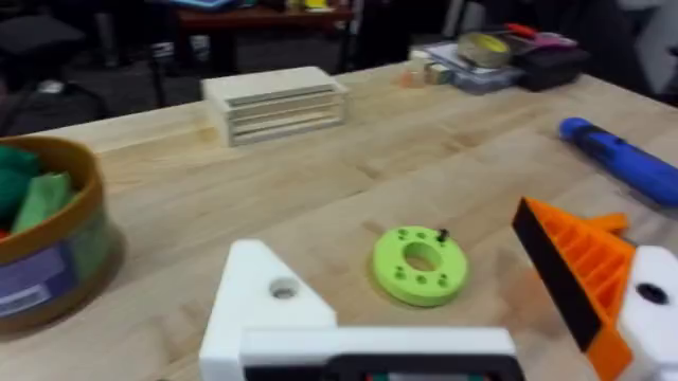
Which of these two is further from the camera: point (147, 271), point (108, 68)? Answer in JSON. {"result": "point (108, 68)"}
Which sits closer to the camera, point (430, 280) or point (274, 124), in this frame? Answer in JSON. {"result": "point (430, 280)"}
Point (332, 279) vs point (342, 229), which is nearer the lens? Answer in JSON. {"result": "point (332, 279)"}
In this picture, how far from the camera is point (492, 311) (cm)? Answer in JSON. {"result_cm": 34.7}
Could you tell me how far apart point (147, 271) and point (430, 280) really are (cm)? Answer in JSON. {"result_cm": 25.5}
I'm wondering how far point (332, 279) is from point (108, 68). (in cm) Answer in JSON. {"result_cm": 308.4}
